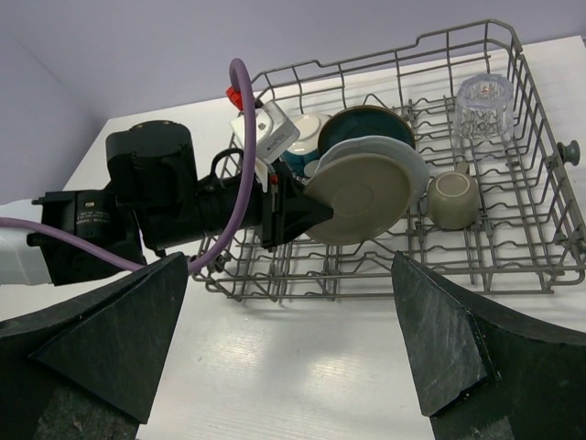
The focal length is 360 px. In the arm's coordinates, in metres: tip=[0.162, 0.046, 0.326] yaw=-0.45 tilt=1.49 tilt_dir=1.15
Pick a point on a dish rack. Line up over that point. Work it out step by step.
Dish rack: pixel (524, 245)
Spot straight below the gripper: (395, 391)
Gap right in the image ≈ 0.177 m
Gap up in the image ≈ 0.152 m
Image right, in the arm's axes = (cos(yaw), sin(yaw)) = (cos(-0.45), sin(-0.45)) = (0.900, -0.435)
Image up, in the arm's axes = (-sin(yaw), cos(yaw)) = (0.435, 0.900)
Move = gap right * image right + gap up * image up = 0.177 * (0.900, -0.435) + 0.152 * (0.435, 0.900) = (0.225, 0.060) m
Target = tip + move = (0.162, 0.046) + (0.225, 0.060) = (0.387, 0.106) m
Distance to move = sqrt(0.225^2 + 0.060^2) = 0.233 m
Already lined up (within 0.02 m)? 0.233 >= 0.02, so no
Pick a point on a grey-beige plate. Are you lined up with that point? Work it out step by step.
Grey-beige plate: pixel (367, 188)
Spot straight below the gripper: (395, 391)
Gap right in the image ≈ 0.012 m, ignoring height (the point only appears left of the landing spot because of the viewpoint)
Gap up in the image ≈ 0.201 m
Image right, in the arm's axes = (cos(yaw), sin(yaw)) = (cos(-0.45), sin(-0.45)) = (0.900, -0.435)
Image up, in the arm's axes = (-sin(yaw), cos(yaw)) = (0.435, 0.900)
Move = gap right * image right + gap up * image up = 0.012 * (0.900, -0.435) + 0.201 * (0.435, 0.900) = (0.098, 0.176) m
Target = tip + move = (0.162, 0.046) + (0.098, 0.176) = (0.260, 0.222) m
Distance to move = sqrt(0.098^2 + 0.176^2) = 0.201 m
Lined up (within 0.02 m)? 0.201 >= 0.02, so no
